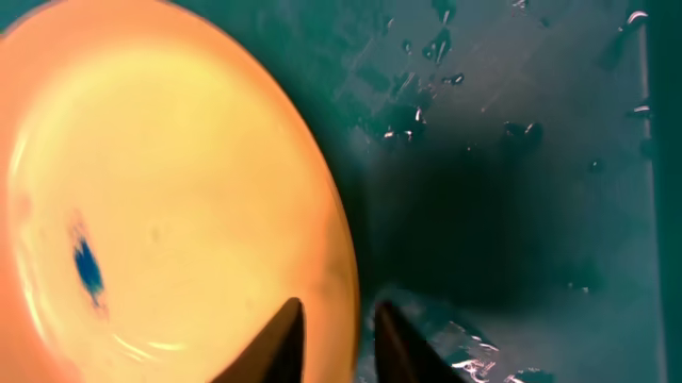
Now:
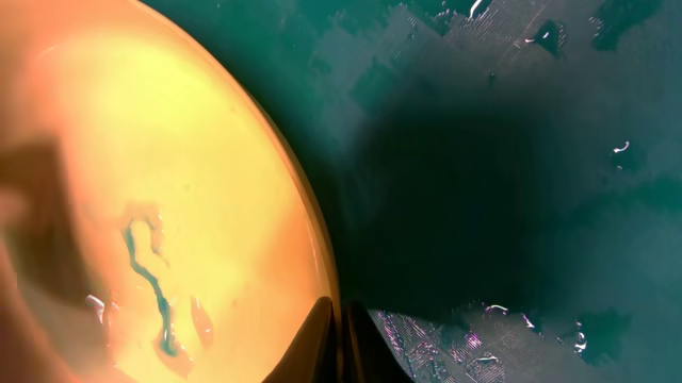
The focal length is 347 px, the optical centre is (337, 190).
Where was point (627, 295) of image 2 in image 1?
[551, 356]
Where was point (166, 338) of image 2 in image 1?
out of view
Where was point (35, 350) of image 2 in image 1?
out of view
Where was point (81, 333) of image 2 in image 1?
out of view
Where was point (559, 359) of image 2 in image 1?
out of view
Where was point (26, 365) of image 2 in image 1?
out of view
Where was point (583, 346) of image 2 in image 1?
out of view
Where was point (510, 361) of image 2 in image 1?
out of view
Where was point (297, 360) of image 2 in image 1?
on the gripper
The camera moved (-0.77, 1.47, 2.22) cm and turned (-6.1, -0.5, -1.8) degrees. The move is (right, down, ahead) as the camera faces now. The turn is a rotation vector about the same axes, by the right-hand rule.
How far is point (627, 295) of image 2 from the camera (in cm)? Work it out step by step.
Match in image 1: (551, 356)
Lens distortion: small
With the camera's turn undone = (551, 356) rotated by (6.1, 0.5, 1.8) degrees = (541, 320)
Parallax in x = 541 - 627 = -86 px
Pixels from centre = 541 - 337 = 204 px
Depth = (focal length * move right - pixels from centre * move ahead) / parallax = (347 * (-0.77) - 204 * 2.22) / (-86) = (-267.19 - 452.88) / (-86) = -720.07 / (-86) = 8.4 cm
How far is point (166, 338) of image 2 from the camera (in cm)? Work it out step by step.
Match in image 1: out of view, so can't triangulate
Depth: about 13.1 cm
